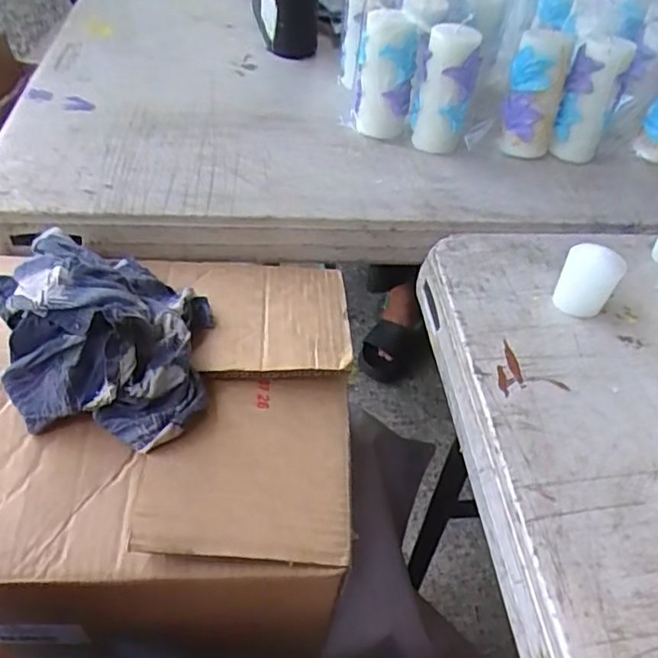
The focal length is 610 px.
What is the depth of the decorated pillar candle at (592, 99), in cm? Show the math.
Opposite edges: (611, 36), (562, 159)
Physical size ≈ 12.7 cm
Size in the image = √((611 − 562)² + (159 − 36)²) = 132 px
Distance from the camera = focal length × physical size ÷ size in the image = 610 × 12.7 ÷ 132 = 58.7 cm
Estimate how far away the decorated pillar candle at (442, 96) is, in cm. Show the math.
Opposite edges: (459, 24), (433, 153)
Physical size ≈ 12.4 cm
Size in the image = √((459 − 433)² + (153 − 24)²) = 132 px
Distance from the camera = focal length × physical size ÷ size in the image = 610 × 12.4 ÷ 132 = 57.3 cm
